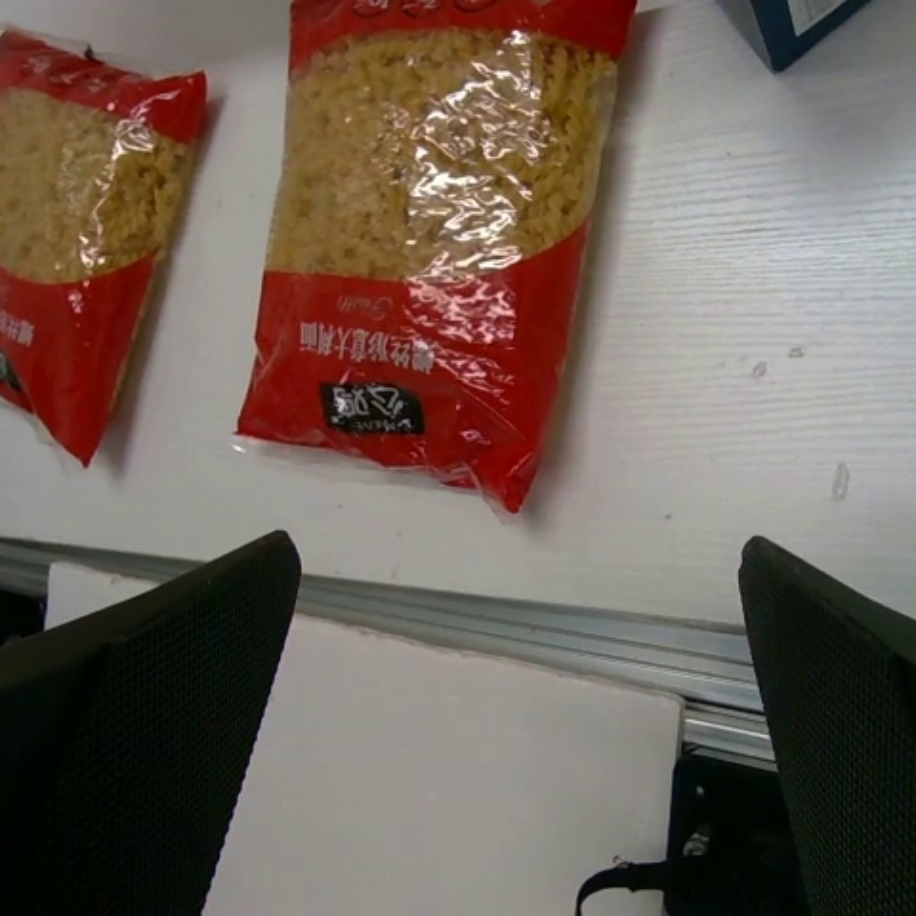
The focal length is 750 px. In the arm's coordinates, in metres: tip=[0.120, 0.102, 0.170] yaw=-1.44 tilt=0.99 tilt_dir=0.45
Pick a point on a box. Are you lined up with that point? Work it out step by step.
Box: pixel (783, 29)
Going straight down, the gripper lands at: (712, 524)
Offset right in the image: about 0.032 m
Offset up in the image: about 0.179 m
Image right, in the arm's axes = (cos(yaw), sin(yaw)) = (cos(-1.44), sin(-1.44)) = (0.130, -0.991)
Image up, in the arm's axes = (-sin(yaw), cos(yaw)) = (0.991, 0.130)
Move = offset right * image right + offset up * image up = 0.032 * (0.130, -0.991) + 0.179 * (0.991, 0.130) = (0.182, -0.008) m
Target = tip + move = (0.120, 0.102) + (0.182, -0.008) = (0.302, 0.094) m
Length of the move = sqrt(0.182^2 + (-0.008)^2) = 0.182 m
Lined up (within 0.02 m)? 0.182 >= 0.02, so no
